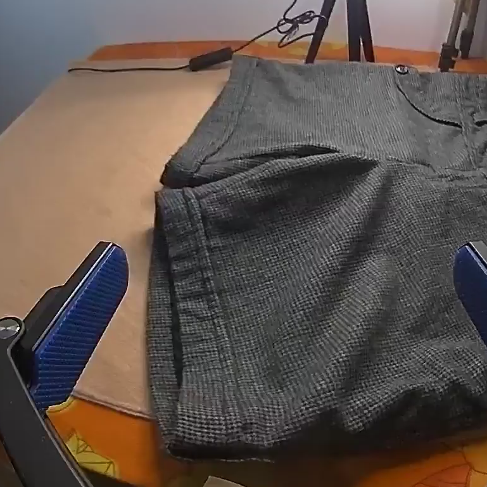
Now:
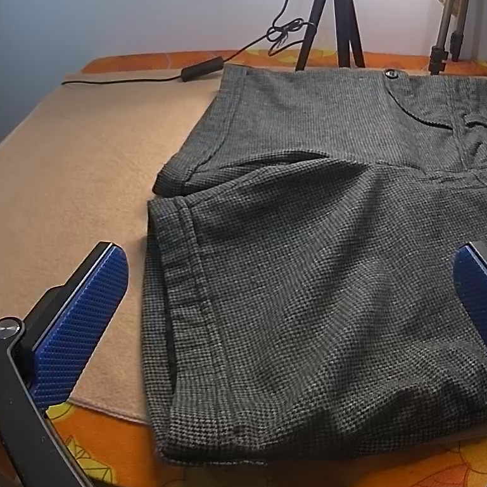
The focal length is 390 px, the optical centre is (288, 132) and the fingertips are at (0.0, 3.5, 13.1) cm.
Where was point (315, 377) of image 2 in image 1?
[323, 374]
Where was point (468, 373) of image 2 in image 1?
[474, 373]
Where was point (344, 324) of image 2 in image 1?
[353, 321]
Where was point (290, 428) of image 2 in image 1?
[298, 426]
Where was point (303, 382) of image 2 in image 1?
[311, 379]
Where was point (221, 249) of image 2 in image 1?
[229, 242]
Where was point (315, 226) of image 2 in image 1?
[324, 221]
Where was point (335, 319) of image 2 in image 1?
[343, 316]
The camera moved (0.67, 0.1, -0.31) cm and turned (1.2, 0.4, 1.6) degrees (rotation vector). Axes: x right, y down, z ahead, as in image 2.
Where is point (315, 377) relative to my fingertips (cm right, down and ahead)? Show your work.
In image 1: (323, 374)
Lens distortion: too large to triangulate
Depth by eye: about 17.2 cm
Right of the camera: about 1.4 cm
Down from the camera: about 12.6 cm
Offset = (right, down, depth) - fingertips = (1.4, 12.6, 17.2) - (0.0, 3.5, 13.1) = (1.4, 9.1, 4.1) cm
Between the fingers? no
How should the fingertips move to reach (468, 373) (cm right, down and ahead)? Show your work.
In image 1: (474, 373)
Lens distortion: too large to triangulate
Depth by eye: about 17.9 cm
Right of the camera: about 10.6 cm
Down from the camera: about 14.2 cm
Offset = (right, down, depth) - fingertips = (10.6, 14.2, 17.9) - (0.0, 3.5, 13.1) = (10.6, 10.7, 4.8) cm
Between the fingers? no
